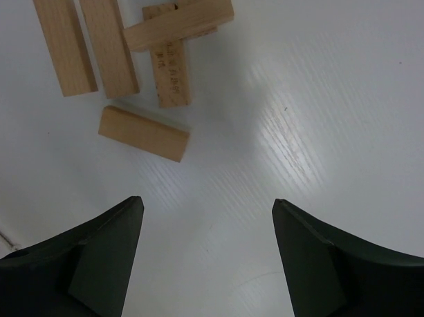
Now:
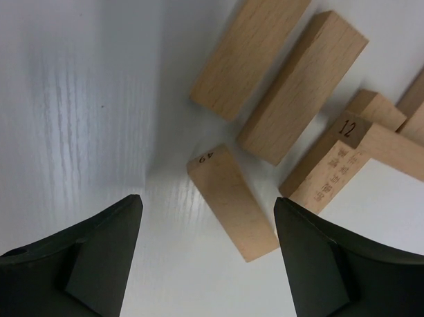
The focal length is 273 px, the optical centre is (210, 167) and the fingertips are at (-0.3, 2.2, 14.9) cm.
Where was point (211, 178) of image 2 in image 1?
[110, 127]
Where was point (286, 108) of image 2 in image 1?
[107, 61]
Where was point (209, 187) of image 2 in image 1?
[112, 132]
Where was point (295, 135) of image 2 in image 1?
[126, 69]
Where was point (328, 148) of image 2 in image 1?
[151, 60]
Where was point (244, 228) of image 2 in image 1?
[154, 140]
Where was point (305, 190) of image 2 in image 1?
[162, 92]
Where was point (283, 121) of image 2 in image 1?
[114, 68]
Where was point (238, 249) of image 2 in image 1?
[162, 156]
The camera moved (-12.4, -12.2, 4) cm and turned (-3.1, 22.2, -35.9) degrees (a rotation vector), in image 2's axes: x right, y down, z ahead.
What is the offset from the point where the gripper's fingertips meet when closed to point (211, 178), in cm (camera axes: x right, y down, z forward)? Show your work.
In image 1: (110, 127)
Lens distortion: small
Corrected for the turn = (110, 127) rotated by (3.1, -22.2, 35.9) degrees = (32, 0)
Shift in x = 32 - 211 = -179 px
Pixels from centre = 32 - 210 = -178 px
Depth = (focal length × move right - pixels from centre × move ahead) / shift = (273 × (-12.4) - (-178) × 4) / (-179) = (-3385.2 - (-712)) / (-179) = -2673.2 / (-179) = 14.9 cm
Right of the camera = (x - centre x) × depth / focal length = (211 - 210) × 14.9 / 273 = 0.1 cm
Down from the camera = (y - centre y) × depth / focal length = (178 - 167) × 14.9 / 273 = 0.6 cm
From the fingertips = (right, down, depth) - fingertips = (0.1, 0.6, 14.9) - (-0.3, 2.2, 14.9) = (0.4, -1.6, 0.0) cm
Is that point where the fingertips would close? maybe
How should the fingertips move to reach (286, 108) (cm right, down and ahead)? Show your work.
In image 1: (107, 61)
Lens distortion: small
Corrected for the turn = (107, 61) rotated by (3.1, -22.2, 35.9) degrees = (79, -65)
Shift in x = 79 - 286 = -207 px
Pixels from centre = 79 - 210 = -131 px
Depth = (focal length × move right - pixels from centre × move ahead) / shift = (273 × (-12.4) - (-131) × 4) / (-207) = (-3385.2 - (-524)) / (-207) = -2861.2 / (-207) = 13.8 cm
Right of the camera = (x - centre x) × depth / focal length = (286 - 210) × 13.8 / 273 = 3.8 cm
Down from the camera = (y - centre y) × depth / focal length = (108 - 167) × 13.8 / 273 = -3.0 cm
From the fingertips = (right, down, depth) - fingertips = (3.8, -3.0, 13.8) - (-0.3, 2.2, 14.9) = (4.1, -5.2, -1.1) cm
Is that point where the fingertips would close? no
